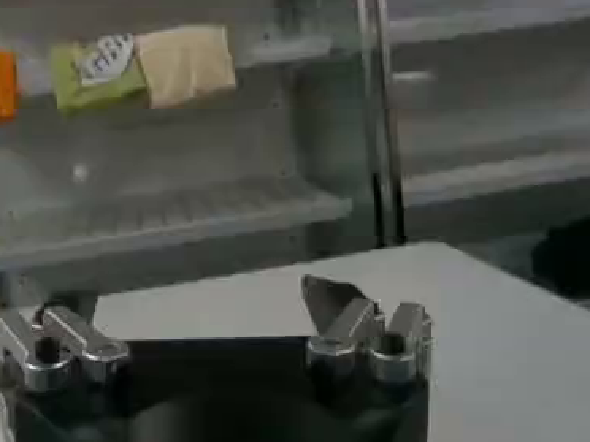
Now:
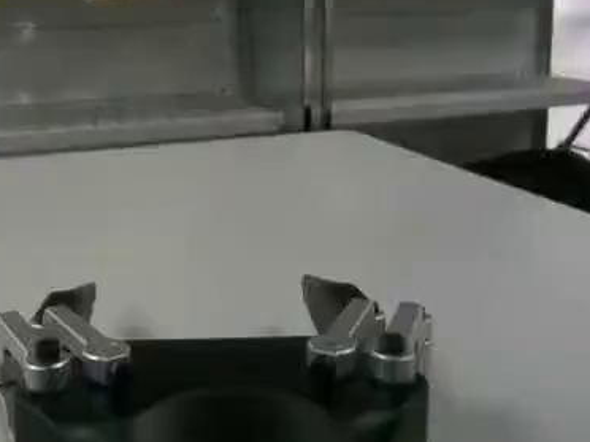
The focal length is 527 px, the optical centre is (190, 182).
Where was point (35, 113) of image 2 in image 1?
[106, 213]
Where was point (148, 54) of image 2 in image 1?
[209, 145]
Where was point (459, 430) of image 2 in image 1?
out of view
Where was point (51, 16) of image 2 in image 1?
[115, 118]
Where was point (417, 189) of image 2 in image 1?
[533, 332]
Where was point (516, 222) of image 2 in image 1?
out of view
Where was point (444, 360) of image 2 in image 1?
out of view
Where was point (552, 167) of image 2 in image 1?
out of view
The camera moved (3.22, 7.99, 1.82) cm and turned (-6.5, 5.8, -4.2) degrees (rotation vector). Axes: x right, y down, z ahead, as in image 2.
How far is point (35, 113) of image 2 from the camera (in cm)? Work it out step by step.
Same point in image 1: (106, 213)
Lens distortion: small
Corrected for the turn = (106, 213) rotated by (6.5, -5.8, 4.2) degrees = (50, 145)
Shift in y = 145 - 113 = 32 px
Pixels from centre = 145 - 182 = -37 px
Depth = (focal length * move down - pixels from centre * move ahead) / shift = (527 * 7.99 - (-37) * 1.82) / 32 = (4210.73 - (-67.34)) / 32 = 4278.07 / 32 = 133.7 cm
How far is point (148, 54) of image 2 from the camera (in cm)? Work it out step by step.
Same point in image 1: (209, 145)
Lens distortion: small
Corrected for the turn = (209, 145) rotated by (6.5, -5.8, 4.2) degrees = (160, 84)
Shift in y = 84 - 54 = 30 px
Pixels from centre = 84 - 182 = -98 px
Depth = (focal length * move down - pixels from centre * move ahead) / shift = (527 * 7.99 - (-98) * 1.82) / 30 = (4210.73 - (-178.36)) / 30 = 4389.09 / 30 = 146.3 cm
